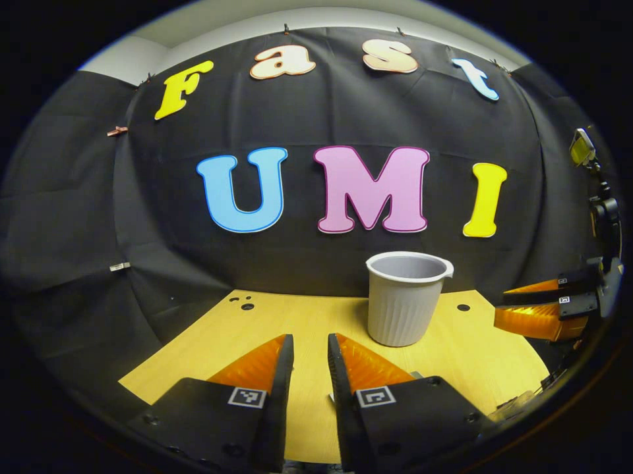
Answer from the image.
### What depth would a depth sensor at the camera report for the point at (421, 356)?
398 millimeters

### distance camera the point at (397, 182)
583 millimeters

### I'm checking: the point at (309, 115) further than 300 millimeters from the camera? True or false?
True

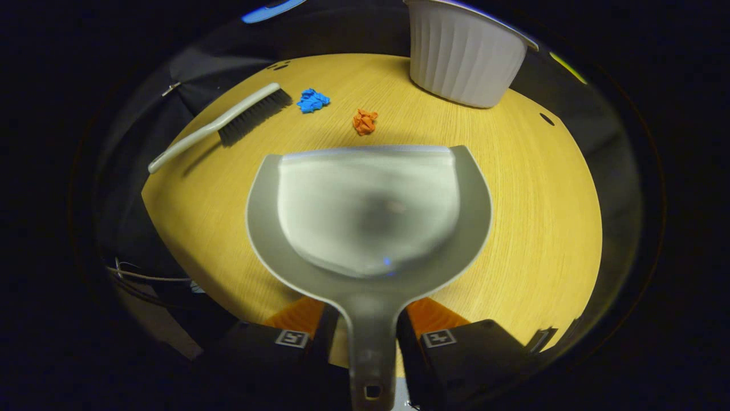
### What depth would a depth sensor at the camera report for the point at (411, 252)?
148 millimeters

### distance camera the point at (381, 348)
82 millimeters

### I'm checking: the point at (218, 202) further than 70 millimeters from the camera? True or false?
True

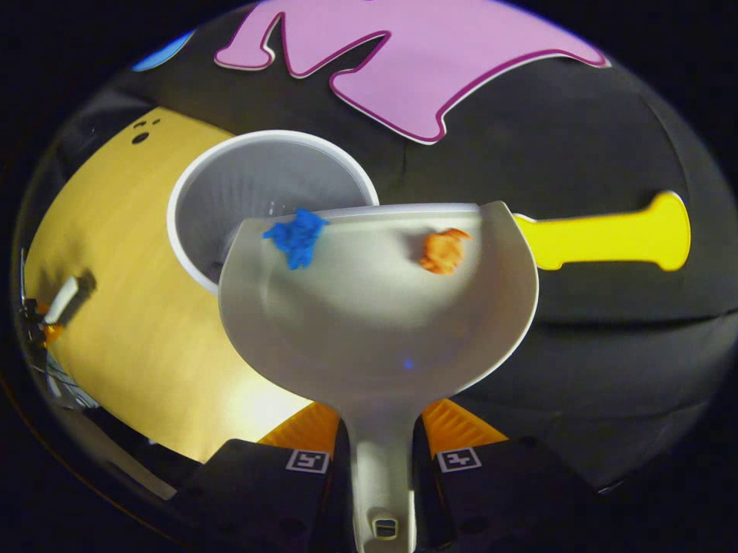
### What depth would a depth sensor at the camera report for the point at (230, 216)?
337 millimeters

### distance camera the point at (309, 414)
104 millimeters

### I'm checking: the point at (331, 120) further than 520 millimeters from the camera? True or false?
False

